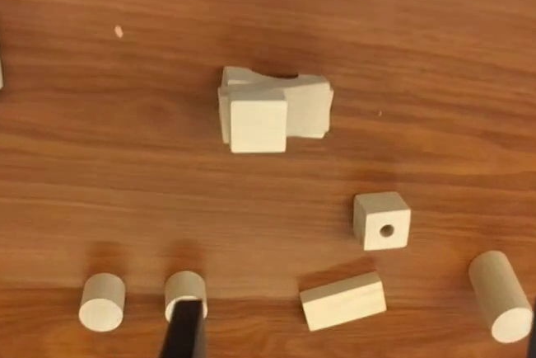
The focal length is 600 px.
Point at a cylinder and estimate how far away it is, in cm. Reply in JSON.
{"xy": [496, 285], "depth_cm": 44.0}
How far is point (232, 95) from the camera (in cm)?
31.8
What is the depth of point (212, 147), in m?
0.385
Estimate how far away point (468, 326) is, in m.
0.502
